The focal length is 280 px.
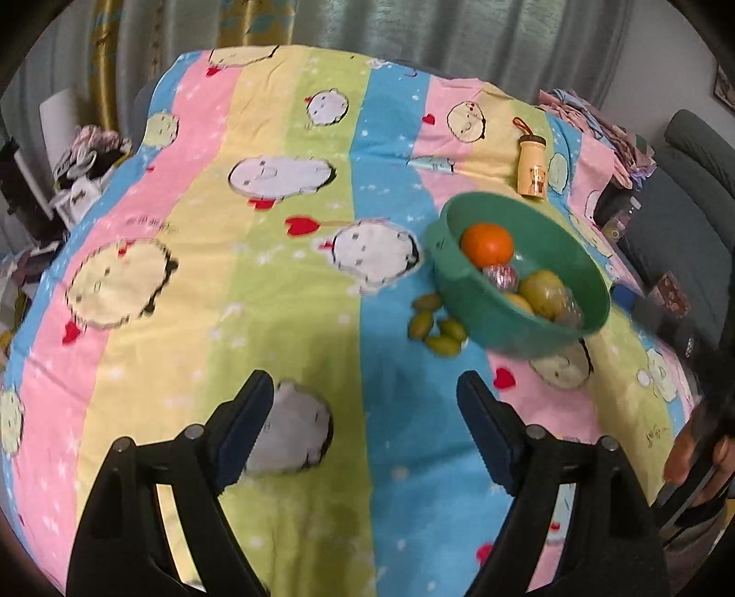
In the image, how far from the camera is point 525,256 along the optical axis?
334 millimetres

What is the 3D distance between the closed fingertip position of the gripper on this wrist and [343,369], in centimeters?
9.0

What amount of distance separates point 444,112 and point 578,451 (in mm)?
582

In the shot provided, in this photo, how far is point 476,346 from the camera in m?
0.251

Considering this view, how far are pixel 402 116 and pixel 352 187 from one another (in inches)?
8.35

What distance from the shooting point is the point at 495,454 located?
7.2 cm

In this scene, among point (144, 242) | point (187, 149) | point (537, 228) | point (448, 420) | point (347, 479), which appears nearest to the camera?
point (347, 479)

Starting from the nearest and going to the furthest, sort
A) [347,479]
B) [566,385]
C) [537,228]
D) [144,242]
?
[347,479] → [566,385] → [144,242] → [537,228]

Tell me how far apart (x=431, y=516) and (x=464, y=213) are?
0.980 ft

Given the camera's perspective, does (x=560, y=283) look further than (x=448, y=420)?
Yes

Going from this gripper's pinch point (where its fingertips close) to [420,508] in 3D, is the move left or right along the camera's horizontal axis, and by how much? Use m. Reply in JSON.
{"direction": "right", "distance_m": 0.035}

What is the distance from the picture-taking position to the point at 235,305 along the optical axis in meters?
0.233

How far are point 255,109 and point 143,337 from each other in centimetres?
43.8

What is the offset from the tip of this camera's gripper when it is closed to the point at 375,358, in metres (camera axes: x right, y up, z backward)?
(0.006, -0.013, -0.096)

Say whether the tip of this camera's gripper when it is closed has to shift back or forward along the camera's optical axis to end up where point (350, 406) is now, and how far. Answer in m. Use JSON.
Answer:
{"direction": "forward", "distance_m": 0.067}

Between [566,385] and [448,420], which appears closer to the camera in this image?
[448,420]

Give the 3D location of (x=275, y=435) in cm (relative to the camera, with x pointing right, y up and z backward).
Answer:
(-6.4, -9.4, -17.1)

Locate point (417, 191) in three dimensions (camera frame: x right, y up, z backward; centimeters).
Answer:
(7.7, 17.0, -41.5)

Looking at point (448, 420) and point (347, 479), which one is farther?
point (448, 420)

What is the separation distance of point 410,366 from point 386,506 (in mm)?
115

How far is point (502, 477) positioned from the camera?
65mm

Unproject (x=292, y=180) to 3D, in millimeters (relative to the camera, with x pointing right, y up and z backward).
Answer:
(-113, 176, -380)

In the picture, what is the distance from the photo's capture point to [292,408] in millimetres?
187

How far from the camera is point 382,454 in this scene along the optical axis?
0.176m

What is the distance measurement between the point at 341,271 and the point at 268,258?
7.6cm

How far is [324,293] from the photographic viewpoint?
10.21 inches

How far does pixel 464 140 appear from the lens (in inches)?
18.81
